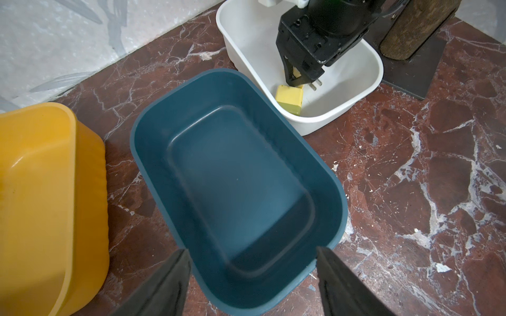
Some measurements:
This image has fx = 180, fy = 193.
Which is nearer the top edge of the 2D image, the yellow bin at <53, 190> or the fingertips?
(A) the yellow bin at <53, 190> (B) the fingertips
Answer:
A
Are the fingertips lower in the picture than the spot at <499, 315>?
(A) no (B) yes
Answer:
A
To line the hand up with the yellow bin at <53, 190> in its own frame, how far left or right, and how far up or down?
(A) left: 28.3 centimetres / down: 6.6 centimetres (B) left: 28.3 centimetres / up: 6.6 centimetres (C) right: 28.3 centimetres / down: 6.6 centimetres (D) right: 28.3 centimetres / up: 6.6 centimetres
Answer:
A
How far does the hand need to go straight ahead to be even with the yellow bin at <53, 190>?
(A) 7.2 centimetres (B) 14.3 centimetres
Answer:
B
